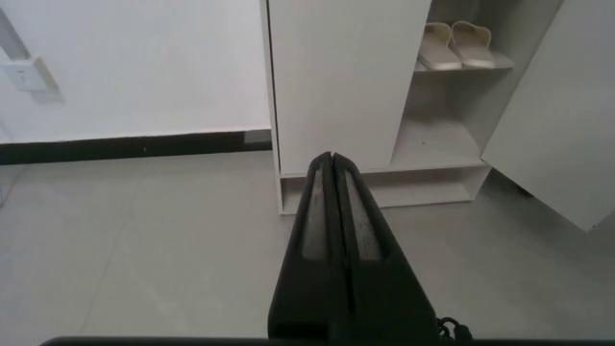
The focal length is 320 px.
Along the camera's viewing axis, the surface at (x=445, y=161) is 64 centimeters out.
Between the surface at (x=108, y=47) and the surface at (x=309, y=32), the one that lies farther from the camera is the surface at (x=108, y=47).
In camera coordinates, the surface at (x=50, y=140) has a depth of 77 centimeters.
The distance from the camera to the surface at (x=235, y=282) is 59 centimeters.
Along the camera's viewing axis, the surface at (x=462, y=128) is 71 centimeters out.
From the viewpoint of this photo, the surface at (x=549, y=308) is 56 centimeters away.
